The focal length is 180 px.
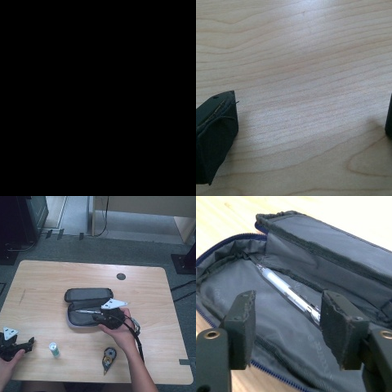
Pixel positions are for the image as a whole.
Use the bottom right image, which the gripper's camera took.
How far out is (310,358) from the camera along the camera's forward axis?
0.156 meters

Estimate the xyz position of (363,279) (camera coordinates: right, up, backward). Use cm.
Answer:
(6.6, 1.4, -17.8)

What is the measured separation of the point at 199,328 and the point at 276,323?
0.083 meters

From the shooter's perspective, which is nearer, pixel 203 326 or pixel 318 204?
pixel 203 326

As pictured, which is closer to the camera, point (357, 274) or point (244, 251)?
point (357, 274)

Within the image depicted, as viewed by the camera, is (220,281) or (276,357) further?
(220,281)

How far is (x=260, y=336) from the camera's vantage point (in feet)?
0.527

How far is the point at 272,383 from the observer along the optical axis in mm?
157

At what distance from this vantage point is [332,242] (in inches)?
8.20

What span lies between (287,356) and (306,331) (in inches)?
1.28

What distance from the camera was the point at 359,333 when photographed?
7.5cm

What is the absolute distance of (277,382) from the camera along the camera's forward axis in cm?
15.8

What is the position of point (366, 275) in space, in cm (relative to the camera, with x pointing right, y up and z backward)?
(6.7, 1.7, -17.5)

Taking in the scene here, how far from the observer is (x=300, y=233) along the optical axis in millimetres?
208

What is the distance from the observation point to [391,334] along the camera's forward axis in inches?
2.83

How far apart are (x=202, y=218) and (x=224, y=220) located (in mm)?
40

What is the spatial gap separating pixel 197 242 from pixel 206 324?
0.460 ft

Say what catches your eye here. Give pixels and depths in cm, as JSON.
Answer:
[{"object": "pen", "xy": [287, 291], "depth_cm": 19.6}, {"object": "case", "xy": [330, 273], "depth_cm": 19.5}]
